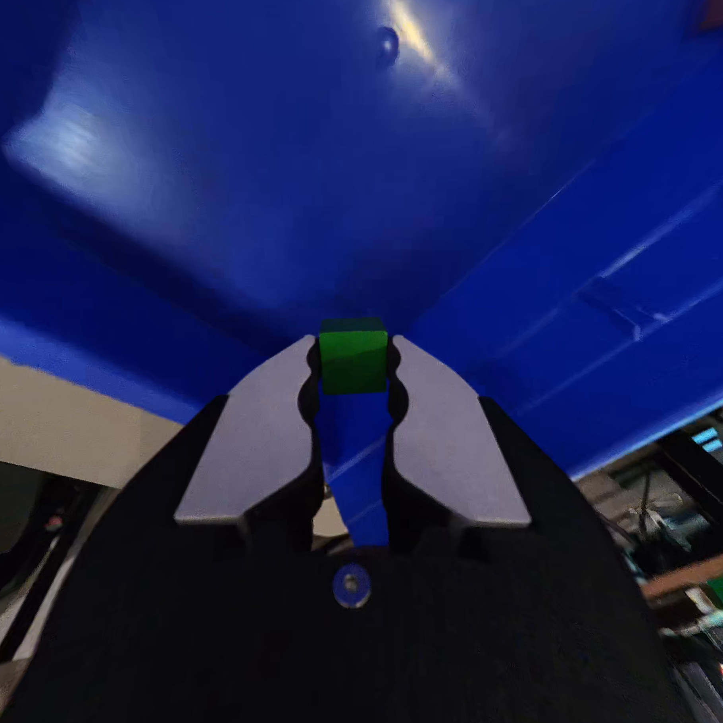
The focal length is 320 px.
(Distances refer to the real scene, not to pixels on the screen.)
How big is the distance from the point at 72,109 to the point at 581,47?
17.8cm

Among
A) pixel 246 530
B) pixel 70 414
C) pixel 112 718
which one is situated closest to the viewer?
pixel 112 718

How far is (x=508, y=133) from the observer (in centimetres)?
13.0

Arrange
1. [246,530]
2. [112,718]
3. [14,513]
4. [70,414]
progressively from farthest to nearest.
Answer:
[14,513] > [70,414] > [246,530] > [112,718]

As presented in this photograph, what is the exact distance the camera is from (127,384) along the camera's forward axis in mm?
115

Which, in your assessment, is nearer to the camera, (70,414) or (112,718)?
(112,718)

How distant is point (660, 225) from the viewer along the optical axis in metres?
0.115

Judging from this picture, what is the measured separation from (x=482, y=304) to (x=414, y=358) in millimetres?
64

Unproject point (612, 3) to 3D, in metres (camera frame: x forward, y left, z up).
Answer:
(0.111, -0.085, 0.122)

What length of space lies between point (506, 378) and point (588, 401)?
2.9 centimetres

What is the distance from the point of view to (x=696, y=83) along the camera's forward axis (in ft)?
0.415

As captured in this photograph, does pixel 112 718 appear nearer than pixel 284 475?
Yes

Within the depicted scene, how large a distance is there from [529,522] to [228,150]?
0.149 meters

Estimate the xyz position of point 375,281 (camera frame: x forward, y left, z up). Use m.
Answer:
(0.161, -0.007, 0.040)

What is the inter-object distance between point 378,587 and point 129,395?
11.6cm

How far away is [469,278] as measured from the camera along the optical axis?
0.544ft

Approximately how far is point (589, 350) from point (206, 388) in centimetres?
15.0

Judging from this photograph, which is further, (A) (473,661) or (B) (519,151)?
(B) (519,151)

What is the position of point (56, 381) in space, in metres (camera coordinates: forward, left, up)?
(0.168, 0.163, -0.011)

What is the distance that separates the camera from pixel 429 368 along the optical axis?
4.16 inches

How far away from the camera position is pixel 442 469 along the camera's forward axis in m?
0.072

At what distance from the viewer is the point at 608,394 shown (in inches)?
4.21

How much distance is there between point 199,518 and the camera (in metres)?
0.061
